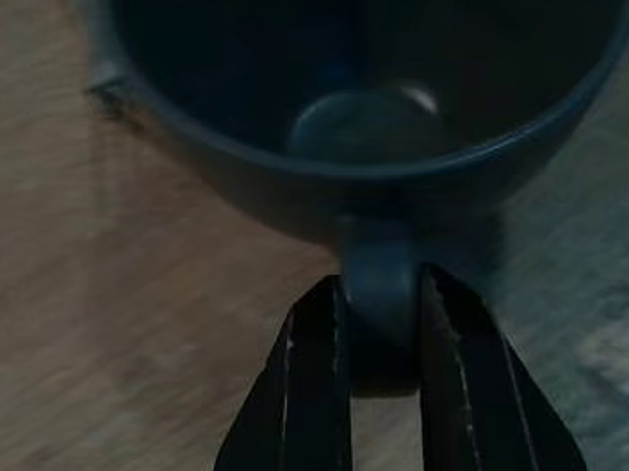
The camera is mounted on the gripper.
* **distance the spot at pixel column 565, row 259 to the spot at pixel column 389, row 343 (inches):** 3
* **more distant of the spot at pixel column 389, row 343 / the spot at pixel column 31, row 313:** spot at pixel column 31, row 313
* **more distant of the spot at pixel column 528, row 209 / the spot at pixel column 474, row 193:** spot at pixel column 528, row 209
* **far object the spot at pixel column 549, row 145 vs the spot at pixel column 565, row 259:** spot at pixel column 565, row 259
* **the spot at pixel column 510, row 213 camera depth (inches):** 7
